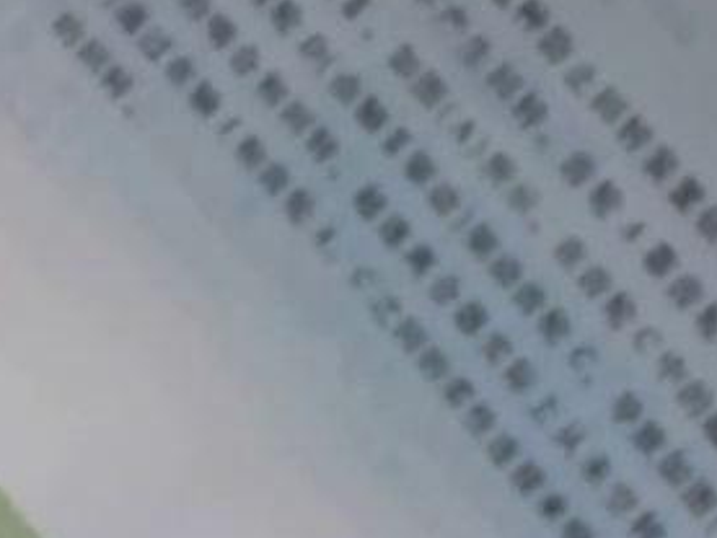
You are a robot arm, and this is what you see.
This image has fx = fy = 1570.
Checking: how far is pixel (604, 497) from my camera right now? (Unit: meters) Maybe 0.135 meters.
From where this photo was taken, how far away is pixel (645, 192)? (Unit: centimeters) Somewhere near 13.4 centimeters.
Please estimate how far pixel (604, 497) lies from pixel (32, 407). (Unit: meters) Looks like 0.054 meters.
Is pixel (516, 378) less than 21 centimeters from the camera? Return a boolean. true
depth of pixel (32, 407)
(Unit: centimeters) 14.7 centimeters from the camera.
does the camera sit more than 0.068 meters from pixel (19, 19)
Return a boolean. true
